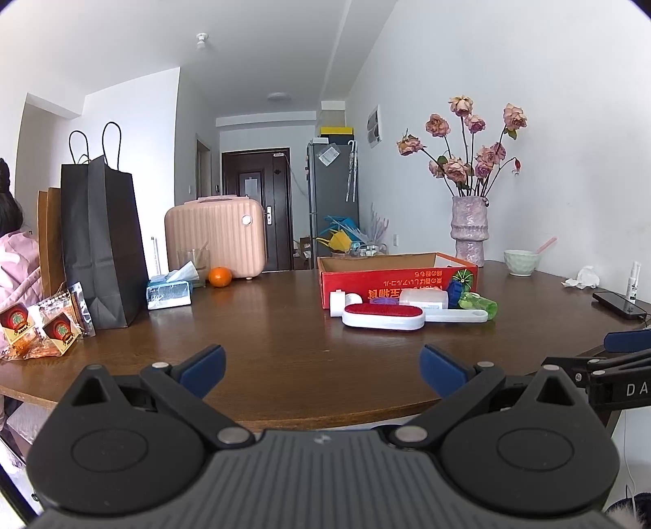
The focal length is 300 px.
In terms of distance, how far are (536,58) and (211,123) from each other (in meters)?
4.64

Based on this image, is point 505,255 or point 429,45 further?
point 429,45

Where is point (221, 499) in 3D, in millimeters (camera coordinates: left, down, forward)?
(17, 39, 39)

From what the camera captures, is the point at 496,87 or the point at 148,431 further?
the point at 496,87

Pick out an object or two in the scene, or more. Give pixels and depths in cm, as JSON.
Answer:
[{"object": "small white container", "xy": [338, 303], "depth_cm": 51.9}, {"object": "red cardboard box", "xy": [431, 279], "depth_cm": 58.3}, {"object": "black paper bag", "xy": [102, 244], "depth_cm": 44.9}, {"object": "white rectangular case", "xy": [423, 299], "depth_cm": 49.1}, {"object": "green bottle", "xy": [480, 303], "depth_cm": 47.9}, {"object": "brown table", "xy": [265, 342], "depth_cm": 43.2}]

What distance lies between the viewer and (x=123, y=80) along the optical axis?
93.86 inches

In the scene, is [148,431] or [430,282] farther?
[430,282]

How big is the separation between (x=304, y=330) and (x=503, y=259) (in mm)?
946

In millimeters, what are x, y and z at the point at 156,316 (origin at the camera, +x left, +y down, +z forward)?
(343, 91, 552)

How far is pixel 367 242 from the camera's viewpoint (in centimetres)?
283.7

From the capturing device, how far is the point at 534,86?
2.260 feet

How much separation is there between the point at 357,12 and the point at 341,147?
170.8cm

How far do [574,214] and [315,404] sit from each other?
887mm

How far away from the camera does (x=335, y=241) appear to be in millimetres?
3161

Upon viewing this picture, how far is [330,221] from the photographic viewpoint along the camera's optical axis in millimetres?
3267

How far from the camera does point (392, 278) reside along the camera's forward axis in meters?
0.58

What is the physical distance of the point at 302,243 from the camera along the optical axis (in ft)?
15.65

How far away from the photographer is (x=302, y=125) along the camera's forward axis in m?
4.86
